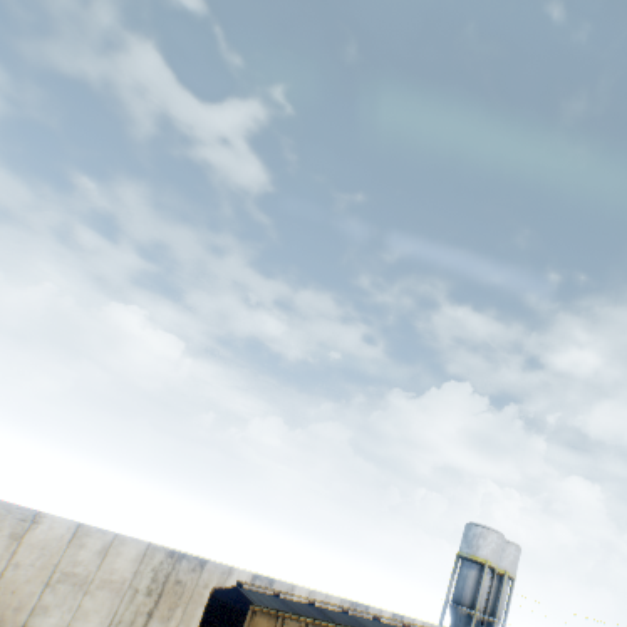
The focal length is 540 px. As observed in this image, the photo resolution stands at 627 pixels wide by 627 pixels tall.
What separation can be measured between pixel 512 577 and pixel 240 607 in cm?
5061

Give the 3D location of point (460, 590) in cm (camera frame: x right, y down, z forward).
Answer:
(1473, 2728, 5004)

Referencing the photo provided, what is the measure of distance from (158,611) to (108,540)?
3.23m

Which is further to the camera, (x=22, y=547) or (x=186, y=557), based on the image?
(x=186, y=557)

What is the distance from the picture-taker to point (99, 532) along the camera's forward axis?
16.5 m

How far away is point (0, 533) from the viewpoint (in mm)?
14737

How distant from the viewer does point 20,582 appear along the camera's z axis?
15072mm

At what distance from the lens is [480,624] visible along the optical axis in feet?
173

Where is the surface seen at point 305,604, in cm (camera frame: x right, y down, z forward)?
(-2, 826, 1518)

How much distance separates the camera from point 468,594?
49451 mm

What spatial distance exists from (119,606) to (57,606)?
6.10 feet

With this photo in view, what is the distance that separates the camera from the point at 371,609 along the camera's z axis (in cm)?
2601

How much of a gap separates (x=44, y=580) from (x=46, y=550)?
795mm

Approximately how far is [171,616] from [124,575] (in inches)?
98.4

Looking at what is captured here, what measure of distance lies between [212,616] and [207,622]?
0.48m

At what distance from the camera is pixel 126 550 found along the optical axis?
671 inches

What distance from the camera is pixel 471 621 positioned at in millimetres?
48017

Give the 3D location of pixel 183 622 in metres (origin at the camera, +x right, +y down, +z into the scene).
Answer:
(-4.00, 10.30, 18.49)

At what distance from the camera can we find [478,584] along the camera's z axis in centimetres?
4972

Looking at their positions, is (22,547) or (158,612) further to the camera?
(158,612)
